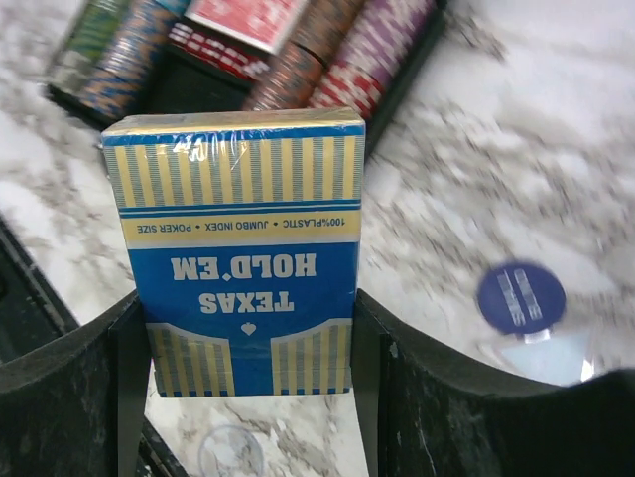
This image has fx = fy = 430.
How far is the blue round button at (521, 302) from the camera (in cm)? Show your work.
Actual span ≈ 4.4 cm
Edges: (521, 262), (521, 334)
Span in the image = 334 - 262 = 72 px
Distance = focal length × actual span / span in the image = 430 × 4.4 / 72 = 26.3 cm
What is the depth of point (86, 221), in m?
0.39
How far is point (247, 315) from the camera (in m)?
0.13
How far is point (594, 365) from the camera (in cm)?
25.1
